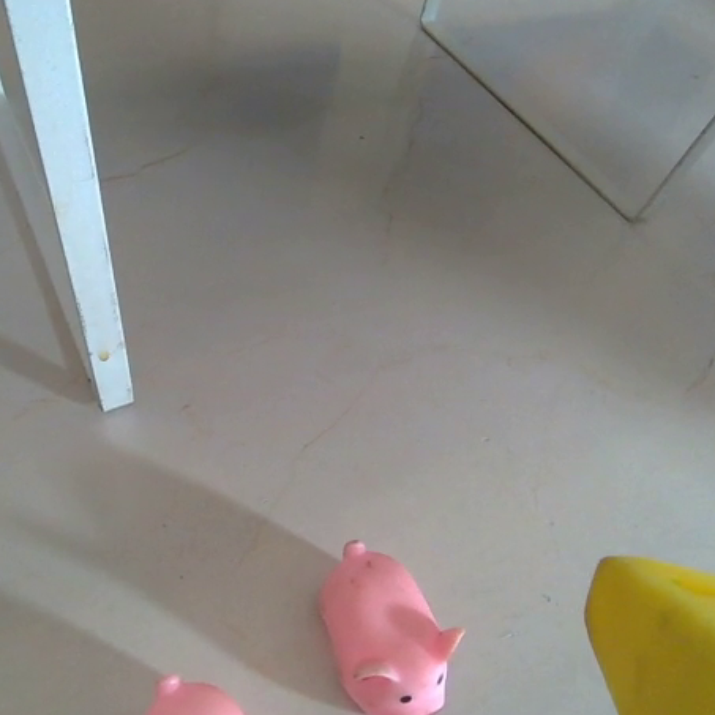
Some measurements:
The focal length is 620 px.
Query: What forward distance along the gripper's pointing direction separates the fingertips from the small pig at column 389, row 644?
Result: around 0.046 m
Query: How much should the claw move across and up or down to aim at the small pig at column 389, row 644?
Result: right 0.031 m; down 0.067 m
